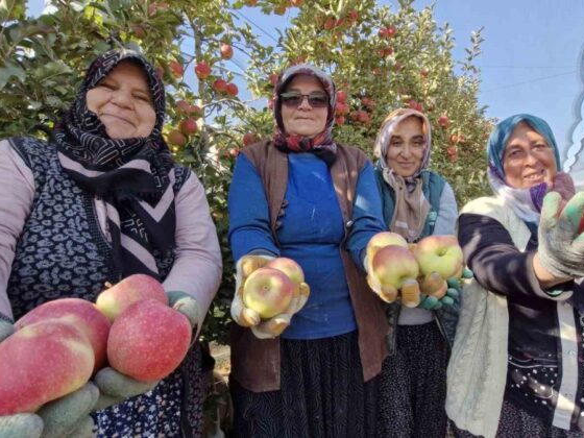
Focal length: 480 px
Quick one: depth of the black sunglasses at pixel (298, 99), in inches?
Approximately 46.2 in.
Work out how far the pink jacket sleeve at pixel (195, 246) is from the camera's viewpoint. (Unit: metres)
Looks like 0.939 m.
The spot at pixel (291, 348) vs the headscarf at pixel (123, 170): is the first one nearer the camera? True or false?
False
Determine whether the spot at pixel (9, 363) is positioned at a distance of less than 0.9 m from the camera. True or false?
True
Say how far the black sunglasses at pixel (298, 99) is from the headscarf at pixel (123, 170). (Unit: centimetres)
Around 47.8 cm.
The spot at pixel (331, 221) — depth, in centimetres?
It's about 107.9 cm away.
